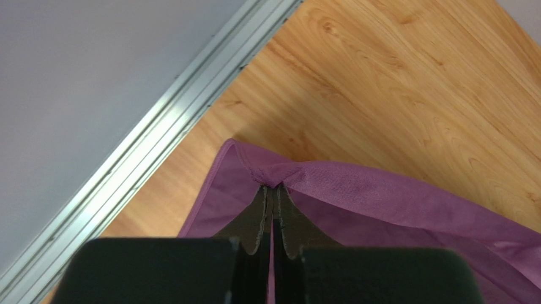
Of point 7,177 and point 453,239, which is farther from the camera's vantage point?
point 453,239

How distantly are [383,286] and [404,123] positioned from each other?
30.3 cm

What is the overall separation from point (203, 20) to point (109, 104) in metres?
0.124

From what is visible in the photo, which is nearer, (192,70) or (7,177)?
(7,177)

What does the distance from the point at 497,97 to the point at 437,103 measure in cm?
7.3

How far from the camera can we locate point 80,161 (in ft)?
0.889

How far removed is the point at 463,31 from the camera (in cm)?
30.0

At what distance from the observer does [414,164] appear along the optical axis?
0.989 feet

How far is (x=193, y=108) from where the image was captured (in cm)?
29.0

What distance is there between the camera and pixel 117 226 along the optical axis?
0.918 ft

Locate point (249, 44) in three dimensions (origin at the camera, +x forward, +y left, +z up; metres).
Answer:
(0.294, 0.027, 0.119)

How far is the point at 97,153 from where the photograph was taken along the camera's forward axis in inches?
11.03

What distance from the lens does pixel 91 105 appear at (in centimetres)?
24.2

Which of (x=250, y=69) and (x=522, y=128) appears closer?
(x=250, y=69)

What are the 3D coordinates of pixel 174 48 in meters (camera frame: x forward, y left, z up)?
(0.271, 0.099, 0.106)

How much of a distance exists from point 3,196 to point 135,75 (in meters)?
0.150

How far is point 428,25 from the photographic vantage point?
0.297 meters

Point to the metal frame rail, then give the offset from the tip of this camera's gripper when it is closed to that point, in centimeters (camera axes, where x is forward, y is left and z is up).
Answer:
[158,127], offset (14.3, 12.3, 4.8)
